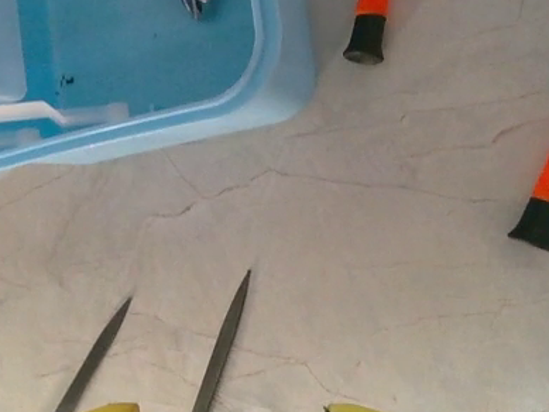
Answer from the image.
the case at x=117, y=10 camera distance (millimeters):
274
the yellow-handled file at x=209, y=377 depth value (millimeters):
258
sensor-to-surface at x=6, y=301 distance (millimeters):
305
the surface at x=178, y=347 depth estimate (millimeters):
265
